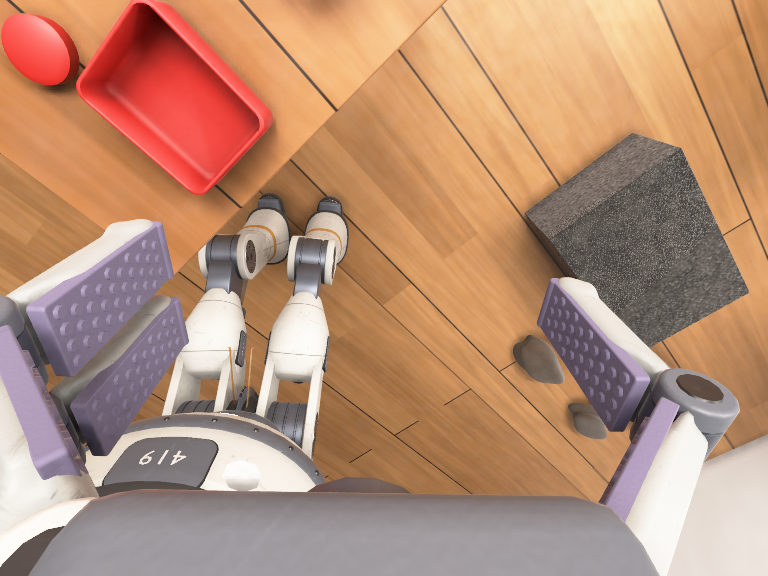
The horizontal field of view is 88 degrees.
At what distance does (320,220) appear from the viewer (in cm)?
105.6

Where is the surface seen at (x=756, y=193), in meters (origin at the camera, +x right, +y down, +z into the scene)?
(1.096, -0.278, 1.176)

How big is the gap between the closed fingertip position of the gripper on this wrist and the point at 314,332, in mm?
580

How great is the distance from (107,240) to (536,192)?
120.2 centimetres

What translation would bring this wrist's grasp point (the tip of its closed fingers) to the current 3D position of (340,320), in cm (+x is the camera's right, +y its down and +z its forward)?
(-14.2, 11.0, 123.6)

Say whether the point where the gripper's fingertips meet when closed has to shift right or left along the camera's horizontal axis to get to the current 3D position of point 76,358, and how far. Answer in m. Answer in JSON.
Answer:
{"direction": "left", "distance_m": 0.060}

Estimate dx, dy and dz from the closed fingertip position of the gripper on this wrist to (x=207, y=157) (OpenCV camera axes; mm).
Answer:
(-140, -110, 198)

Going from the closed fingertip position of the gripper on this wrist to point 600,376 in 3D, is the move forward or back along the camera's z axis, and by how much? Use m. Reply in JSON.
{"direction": "back", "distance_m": 0.030}

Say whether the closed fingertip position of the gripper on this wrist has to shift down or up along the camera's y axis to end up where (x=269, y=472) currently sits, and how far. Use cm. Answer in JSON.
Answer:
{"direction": "down", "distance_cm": 19.2}

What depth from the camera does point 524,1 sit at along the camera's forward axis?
0.926 metres

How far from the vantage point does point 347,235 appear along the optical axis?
3.679 ft

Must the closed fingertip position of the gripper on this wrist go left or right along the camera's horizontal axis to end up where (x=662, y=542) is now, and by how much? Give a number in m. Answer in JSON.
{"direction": "right", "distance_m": 0.050}

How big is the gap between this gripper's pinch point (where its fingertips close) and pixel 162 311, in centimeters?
6.3

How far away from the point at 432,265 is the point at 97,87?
1.046 meters

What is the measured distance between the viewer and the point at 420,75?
39.29 inches

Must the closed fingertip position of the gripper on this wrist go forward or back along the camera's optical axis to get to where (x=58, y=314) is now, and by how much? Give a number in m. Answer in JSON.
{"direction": "back", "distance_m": 0.053}

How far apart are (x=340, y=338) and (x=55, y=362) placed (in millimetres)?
1337

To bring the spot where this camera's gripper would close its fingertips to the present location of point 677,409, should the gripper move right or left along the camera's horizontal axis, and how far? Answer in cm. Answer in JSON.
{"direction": "right", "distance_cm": 6.7}

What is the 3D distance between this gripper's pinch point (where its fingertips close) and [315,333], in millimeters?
581

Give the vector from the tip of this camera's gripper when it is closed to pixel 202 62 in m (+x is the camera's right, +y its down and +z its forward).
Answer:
(-0.128, -0.169, 0.164)
